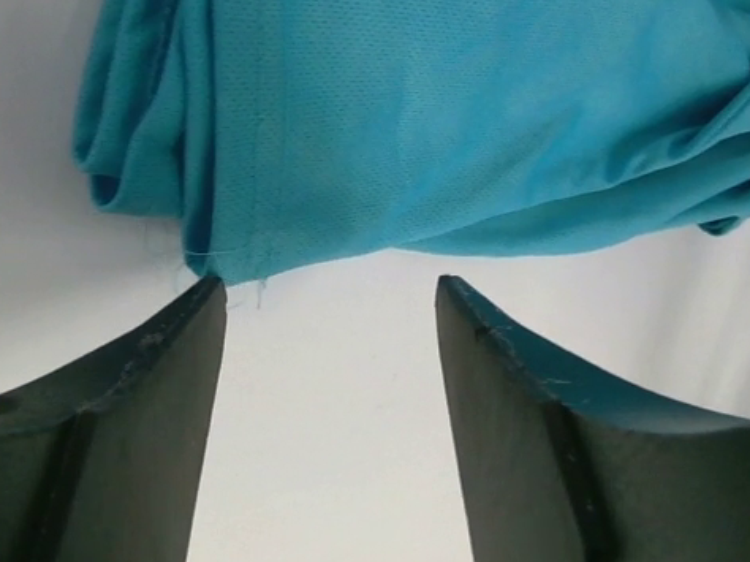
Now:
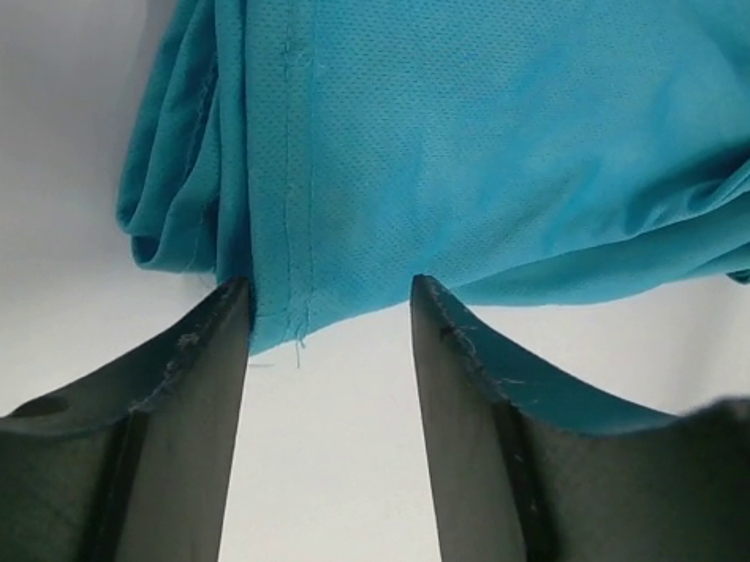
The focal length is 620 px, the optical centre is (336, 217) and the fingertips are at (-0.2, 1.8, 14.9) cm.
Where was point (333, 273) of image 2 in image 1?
[303, 213]
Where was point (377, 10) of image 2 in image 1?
out of view
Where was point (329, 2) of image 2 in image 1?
out of view
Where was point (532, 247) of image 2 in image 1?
[514, 195]
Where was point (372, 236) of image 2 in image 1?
[349, 178]
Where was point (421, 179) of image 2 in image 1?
[402, 118]
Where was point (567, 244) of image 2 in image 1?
[548, 193]
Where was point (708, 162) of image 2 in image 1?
[687, 108]
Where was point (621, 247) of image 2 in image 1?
[601, 196]
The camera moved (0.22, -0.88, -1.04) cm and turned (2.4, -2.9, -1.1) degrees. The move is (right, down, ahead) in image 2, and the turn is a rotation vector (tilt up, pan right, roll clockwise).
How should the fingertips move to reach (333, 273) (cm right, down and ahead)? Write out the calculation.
Same point in image 1: (303, 213)
Lens distortion: small
With the camera's turn undone = (303, 213) rotated by (-2.4, 2.9, 1.1) degrees = (334, 239)
Disparity in y = 239 - 273 = -34 px
Pixels from centre = 239 - 217 = 22 px
Depth = (focal length * move down - pixels from centre * move ahead) / disparity = (620 * (-0.88) - 22 * (-1.04)) / (-34) = (-545.6 - (-22.88)) / (-34) = -522.72 / (-34) = 15.4 cm
Right of the camera = (x - centre x) * depth / focal length = (333 - 336) * 15.4 / 620 = -0.1 cm
Down from the camera = (y - centre y) * depth / focal length = (273 - 217) * 15.4 / 620 = 1.4 cm
Offset = (right, down, depth) - fingertips = (-0.1, 1.4, 15.4) - (-0.2, 1.8, 14.9) = (0.1, -0.4, 0.5) cm
Is that point where the fingertips would close? maybe
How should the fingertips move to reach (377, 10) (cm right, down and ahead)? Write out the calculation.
Same point in image 1: out of view, so can't triangulate
Estimated depth ~ 14.7 cm
Right of the camera = (x - centre x) * depth / focal length = (377 - 336) * 14.7 / 620 = 1.0 cm
Down from the camera = (y - centre y) * depth / focal length = (10 - 217) * 14.7 / 620 = -4.9 cm
Offset = (right, down, depth) - fingertips = (1.0, -4.9, 14.7) - (-0.2, 1.8, 14.9) = (1.2, -6.7, -0.2) cm
Is that point where the fingertips would close? no
